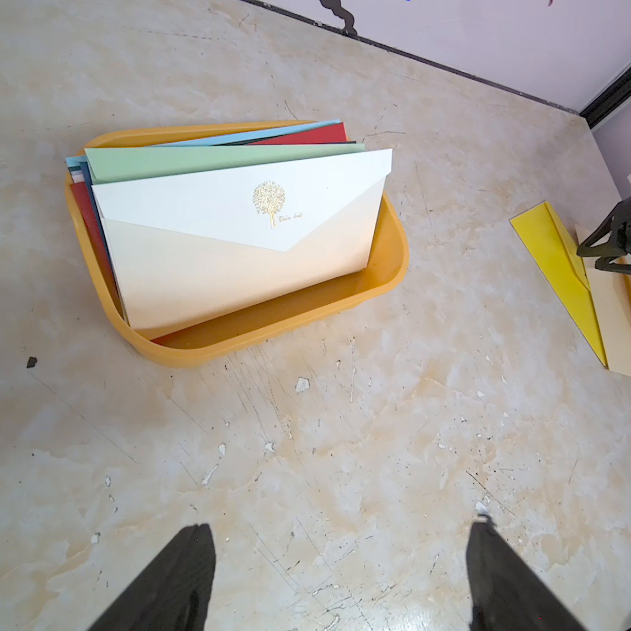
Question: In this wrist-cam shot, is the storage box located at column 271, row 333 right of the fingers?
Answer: No.

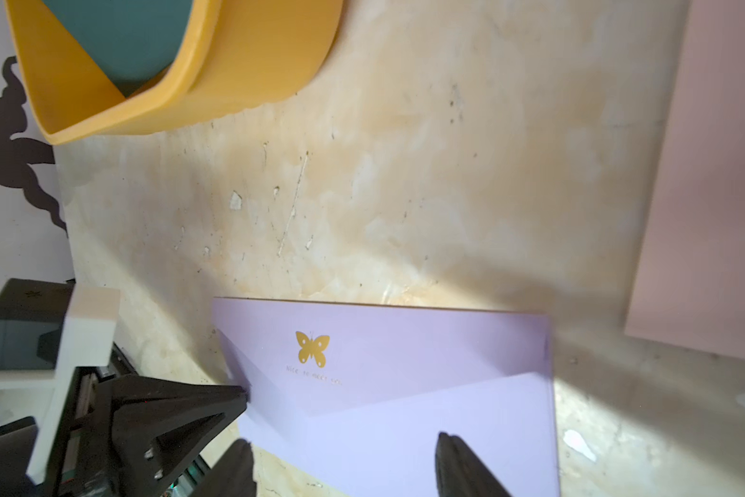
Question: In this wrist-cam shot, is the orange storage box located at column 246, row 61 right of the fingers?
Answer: No.

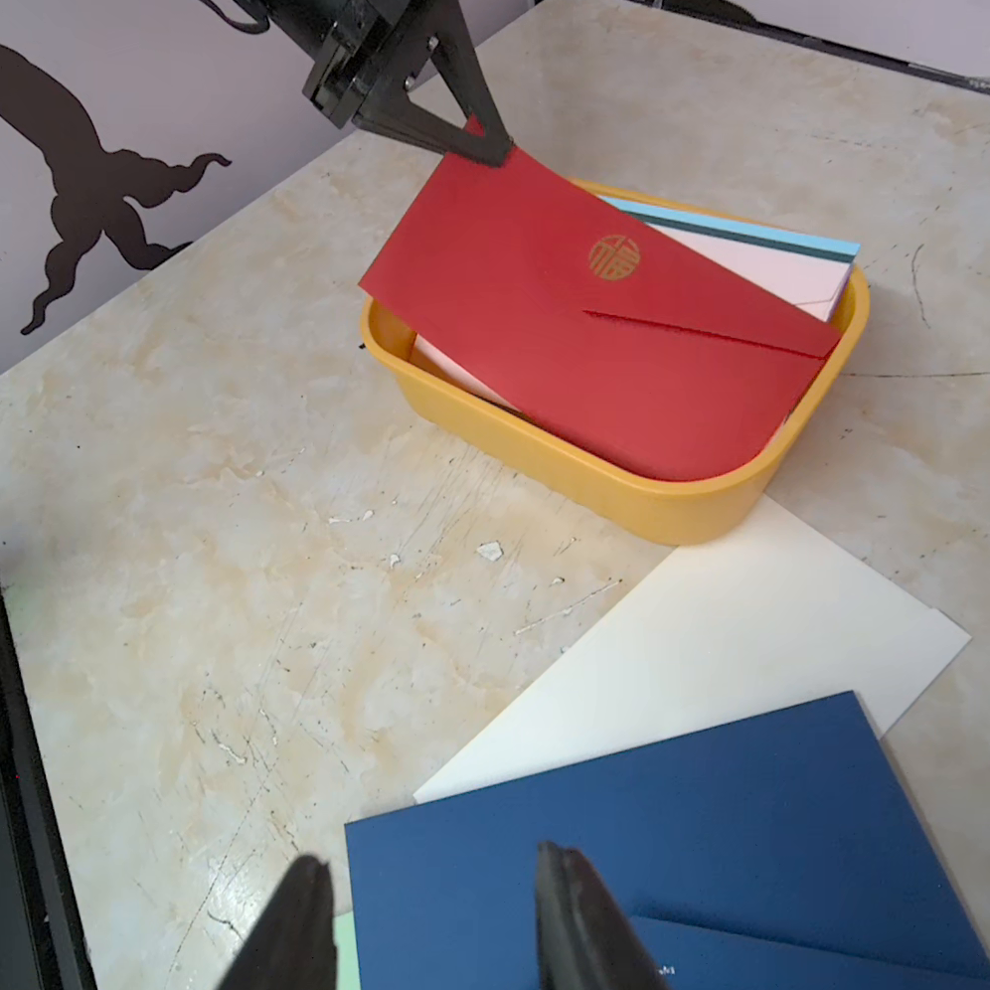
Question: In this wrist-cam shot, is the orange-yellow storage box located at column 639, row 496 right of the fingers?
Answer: Yes.

